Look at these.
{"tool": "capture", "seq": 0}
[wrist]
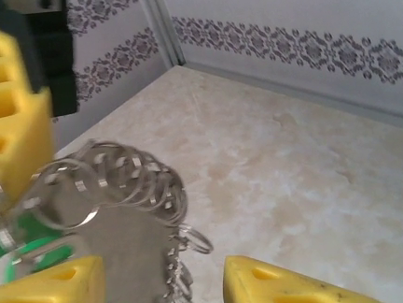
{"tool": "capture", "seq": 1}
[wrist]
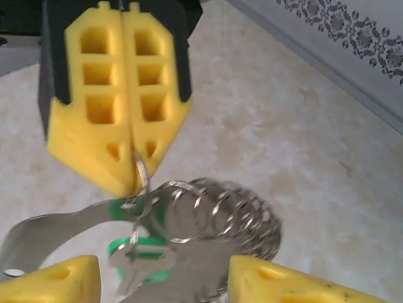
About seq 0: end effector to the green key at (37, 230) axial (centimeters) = 1.8
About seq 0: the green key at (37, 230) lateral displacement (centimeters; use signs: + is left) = 3.8
